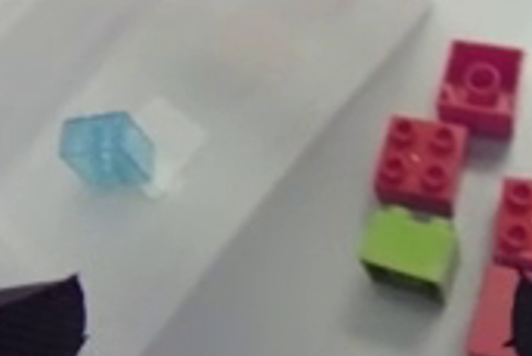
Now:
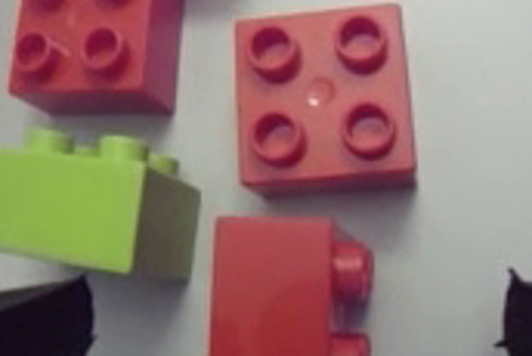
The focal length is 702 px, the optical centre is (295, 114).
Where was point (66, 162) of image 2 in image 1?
[415, 225]
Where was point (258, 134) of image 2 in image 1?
[508, 233]
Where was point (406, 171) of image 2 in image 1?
out of view
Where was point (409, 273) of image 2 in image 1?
out of view
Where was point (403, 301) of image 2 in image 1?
out of view
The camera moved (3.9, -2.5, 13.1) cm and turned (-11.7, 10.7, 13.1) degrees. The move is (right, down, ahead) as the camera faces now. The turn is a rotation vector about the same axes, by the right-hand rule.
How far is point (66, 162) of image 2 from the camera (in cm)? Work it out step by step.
Match in image 1: (415, 225)
Lens distortion: too large to triangulate
Estimated depth ≈ 11.8 cm
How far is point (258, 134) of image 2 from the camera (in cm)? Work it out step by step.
Match in image 1: (508, 233)
Lens distortion: too large to triangulate
Estimated depth ≈ 12.4 cm
